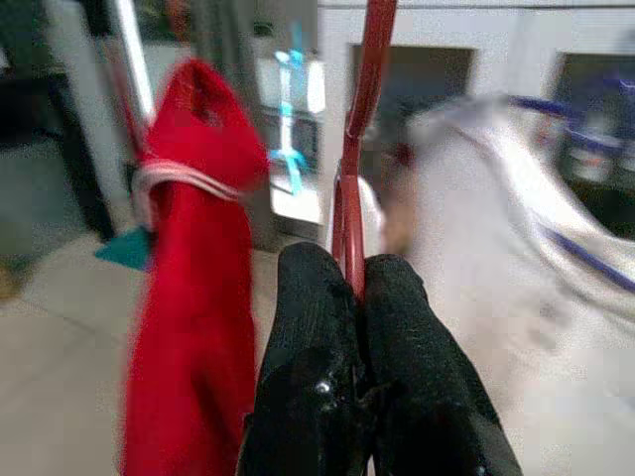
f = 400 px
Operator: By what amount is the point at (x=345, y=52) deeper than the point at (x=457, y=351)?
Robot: 28.2 inches
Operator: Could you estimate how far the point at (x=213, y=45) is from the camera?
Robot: 45.4 inches
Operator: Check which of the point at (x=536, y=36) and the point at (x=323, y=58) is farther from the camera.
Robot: the point at (x=323, y=58)
